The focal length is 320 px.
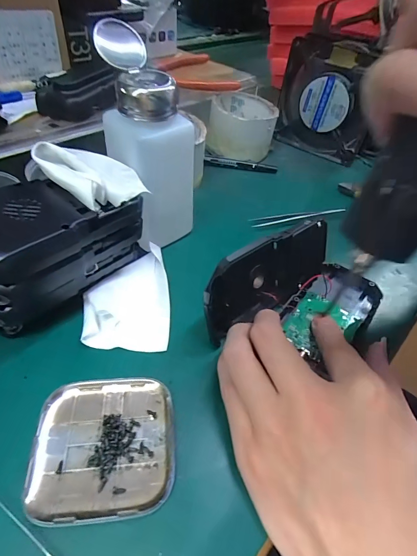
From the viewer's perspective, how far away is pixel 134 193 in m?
0.210

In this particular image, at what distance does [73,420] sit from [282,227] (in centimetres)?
24.4

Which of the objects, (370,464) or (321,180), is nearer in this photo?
(370,464)

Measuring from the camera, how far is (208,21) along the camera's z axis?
0.912 meters

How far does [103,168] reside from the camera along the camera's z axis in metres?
0.213

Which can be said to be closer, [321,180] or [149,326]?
[149,326]

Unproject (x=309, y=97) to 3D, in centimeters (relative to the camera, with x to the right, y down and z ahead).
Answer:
(12.5, -22.2, 39.1)

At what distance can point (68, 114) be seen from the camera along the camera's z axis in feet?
0.996

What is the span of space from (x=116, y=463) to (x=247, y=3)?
1036mm

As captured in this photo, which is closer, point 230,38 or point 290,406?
point 290,406

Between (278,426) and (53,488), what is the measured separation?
116 mm

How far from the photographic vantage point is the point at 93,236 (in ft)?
0.647

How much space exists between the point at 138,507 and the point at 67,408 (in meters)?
0.067

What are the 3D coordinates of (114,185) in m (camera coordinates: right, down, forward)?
(-0.062, -0.061, 0.209)

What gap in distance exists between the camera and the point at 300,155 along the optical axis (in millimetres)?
429

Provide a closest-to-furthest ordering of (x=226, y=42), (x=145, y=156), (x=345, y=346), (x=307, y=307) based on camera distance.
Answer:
(x=345, y=346) < (x=145, y=156) < (x=307, y=307) < (x=226, y=42)

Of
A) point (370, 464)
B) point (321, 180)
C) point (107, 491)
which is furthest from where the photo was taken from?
point (321, 180)

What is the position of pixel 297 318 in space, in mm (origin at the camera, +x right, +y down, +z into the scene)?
(66, 30, 237)

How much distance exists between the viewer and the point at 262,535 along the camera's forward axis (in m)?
0.154

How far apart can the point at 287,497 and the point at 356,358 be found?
3.07 inches

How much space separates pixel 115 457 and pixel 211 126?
0.353 m

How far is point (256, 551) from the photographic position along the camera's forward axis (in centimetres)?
15.0

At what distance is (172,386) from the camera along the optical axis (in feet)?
0.659
